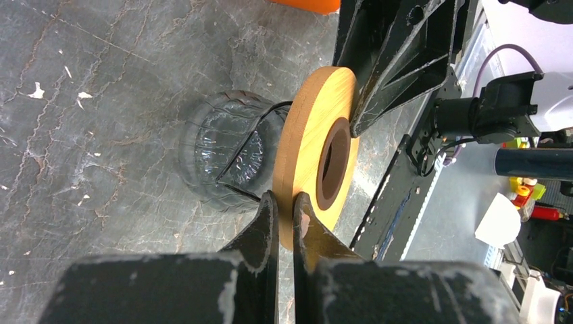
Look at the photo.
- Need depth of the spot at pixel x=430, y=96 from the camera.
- The camera is 19.7in from the spot at pixel x=430, y=96.
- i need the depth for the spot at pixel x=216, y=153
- It's 10.4in away.
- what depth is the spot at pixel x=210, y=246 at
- That's 10.6in.
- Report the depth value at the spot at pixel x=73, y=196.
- The depth is 8.1in.
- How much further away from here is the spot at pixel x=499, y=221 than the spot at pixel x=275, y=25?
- by 14.1in
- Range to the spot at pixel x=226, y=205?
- 10.9in or so.
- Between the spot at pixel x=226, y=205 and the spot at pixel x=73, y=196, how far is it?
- Somewhere around 4.6in.
